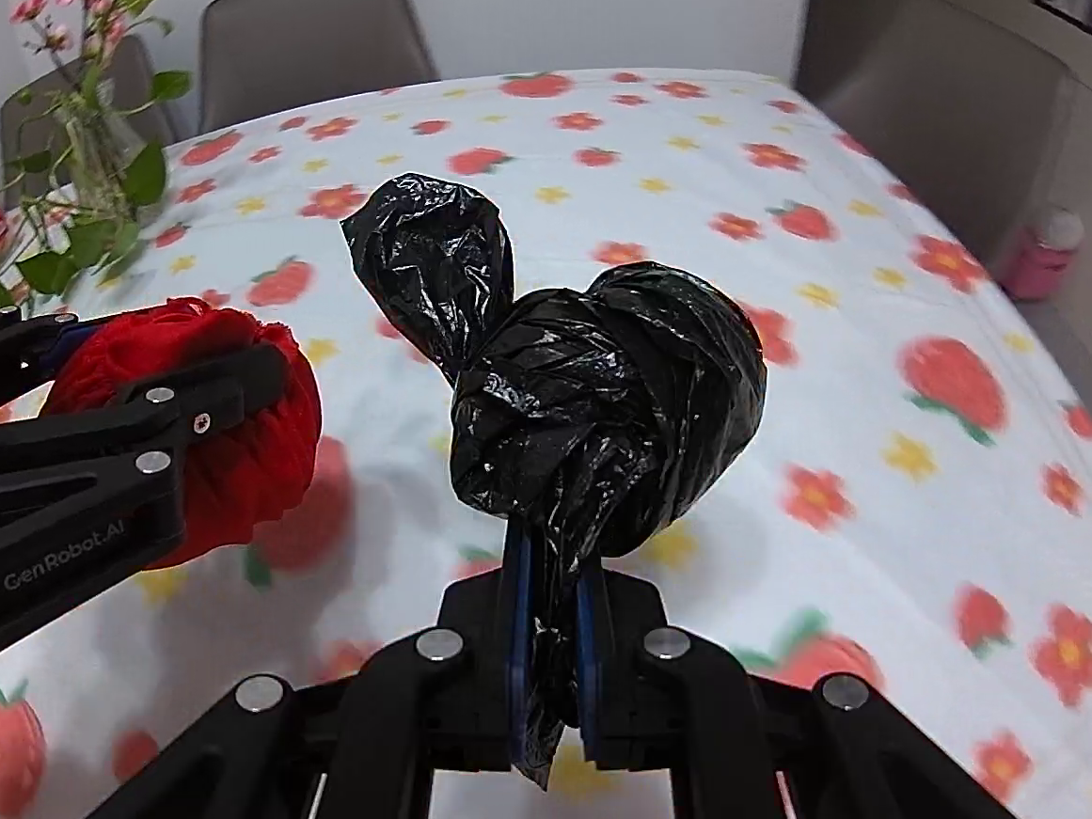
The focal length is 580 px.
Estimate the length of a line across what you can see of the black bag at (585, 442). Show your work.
Physical span ≈ 7.0 cm
Endpoints: (453, 486), (765, 383)
Span in pixels = √((765 − 453)² + (486 − 383)²) = 329 px
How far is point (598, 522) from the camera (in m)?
0.098
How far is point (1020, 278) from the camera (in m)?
1.337
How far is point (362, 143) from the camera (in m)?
0.494
